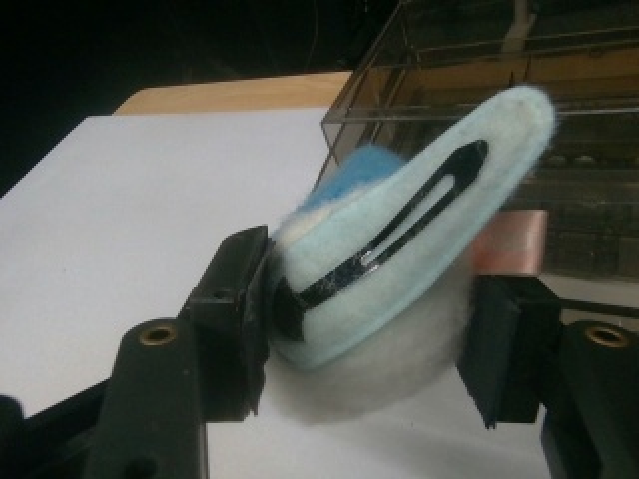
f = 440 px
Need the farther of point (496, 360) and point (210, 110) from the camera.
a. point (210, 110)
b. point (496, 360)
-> a
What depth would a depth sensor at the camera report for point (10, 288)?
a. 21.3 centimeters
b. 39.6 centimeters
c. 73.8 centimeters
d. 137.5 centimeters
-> b
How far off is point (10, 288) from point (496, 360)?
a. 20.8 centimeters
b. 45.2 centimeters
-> b
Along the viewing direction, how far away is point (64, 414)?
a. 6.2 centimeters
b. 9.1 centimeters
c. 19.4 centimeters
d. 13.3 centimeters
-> a
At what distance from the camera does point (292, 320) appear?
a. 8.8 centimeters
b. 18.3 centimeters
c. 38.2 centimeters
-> a
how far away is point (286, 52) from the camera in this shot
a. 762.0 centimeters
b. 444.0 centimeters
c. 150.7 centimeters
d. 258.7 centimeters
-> c
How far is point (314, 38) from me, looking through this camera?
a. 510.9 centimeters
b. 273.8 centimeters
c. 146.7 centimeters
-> c
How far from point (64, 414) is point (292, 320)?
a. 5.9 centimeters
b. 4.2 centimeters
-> b
